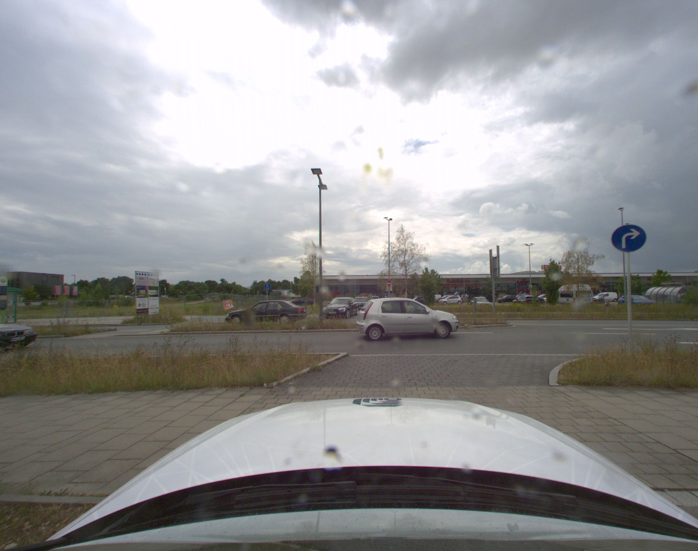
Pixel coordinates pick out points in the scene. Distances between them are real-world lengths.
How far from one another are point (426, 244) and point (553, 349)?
19456mm

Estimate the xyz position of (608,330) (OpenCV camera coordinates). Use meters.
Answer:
(10.71, 2.22, 11.38)

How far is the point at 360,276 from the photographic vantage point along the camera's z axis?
6854 cm

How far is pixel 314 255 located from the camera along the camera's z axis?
29.1 meters

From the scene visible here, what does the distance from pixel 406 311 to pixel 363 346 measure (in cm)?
210

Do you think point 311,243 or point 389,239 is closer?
point 311,243

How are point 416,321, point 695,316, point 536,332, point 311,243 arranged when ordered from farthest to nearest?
point 311,243
point 695,316
point 536,332
point 416,321

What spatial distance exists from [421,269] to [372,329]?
55.9 feet

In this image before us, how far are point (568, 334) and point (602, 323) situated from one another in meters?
6.30

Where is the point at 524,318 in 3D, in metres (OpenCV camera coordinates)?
(10.93, 2.64, 17.62)

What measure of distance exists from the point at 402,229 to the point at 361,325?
1948 cm

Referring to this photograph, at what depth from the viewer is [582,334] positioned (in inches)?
412

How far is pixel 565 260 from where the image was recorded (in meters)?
24.6

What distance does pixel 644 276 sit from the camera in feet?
231

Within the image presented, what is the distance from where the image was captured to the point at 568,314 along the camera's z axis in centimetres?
1800

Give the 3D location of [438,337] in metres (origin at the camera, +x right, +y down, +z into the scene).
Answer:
(3.34, 2.22, 10.65)

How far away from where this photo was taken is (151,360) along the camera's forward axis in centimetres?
788

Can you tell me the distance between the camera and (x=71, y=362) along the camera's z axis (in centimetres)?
640

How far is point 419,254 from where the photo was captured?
27.0m

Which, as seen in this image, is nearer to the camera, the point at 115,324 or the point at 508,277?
the point at 115,324

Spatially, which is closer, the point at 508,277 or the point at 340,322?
the point at 340,322

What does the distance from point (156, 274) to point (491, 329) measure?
74.6ft

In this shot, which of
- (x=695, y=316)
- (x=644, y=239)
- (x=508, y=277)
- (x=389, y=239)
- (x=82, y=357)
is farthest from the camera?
(x=508, y=277)
